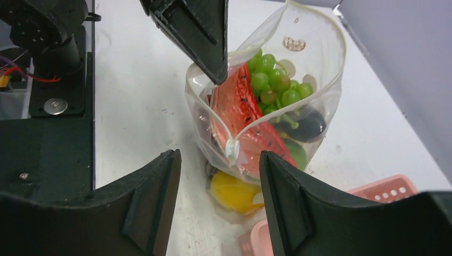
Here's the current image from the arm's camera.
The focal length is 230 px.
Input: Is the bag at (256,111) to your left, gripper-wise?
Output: No.
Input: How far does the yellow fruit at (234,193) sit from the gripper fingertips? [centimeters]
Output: 17.0 cm.
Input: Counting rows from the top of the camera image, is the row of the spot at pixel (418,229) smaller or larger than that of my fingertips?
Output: Larger.
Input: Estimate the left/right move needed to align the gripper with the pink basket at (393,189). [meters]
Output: 0.282 m to the right.
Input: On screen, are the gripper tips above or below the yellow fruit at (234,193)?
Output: Above.
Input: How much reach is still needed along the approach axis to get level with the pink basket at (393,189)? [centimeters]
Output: 8.3 cm.
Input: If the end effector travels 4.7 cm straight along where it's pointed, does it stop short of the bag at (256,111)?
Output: Yes.
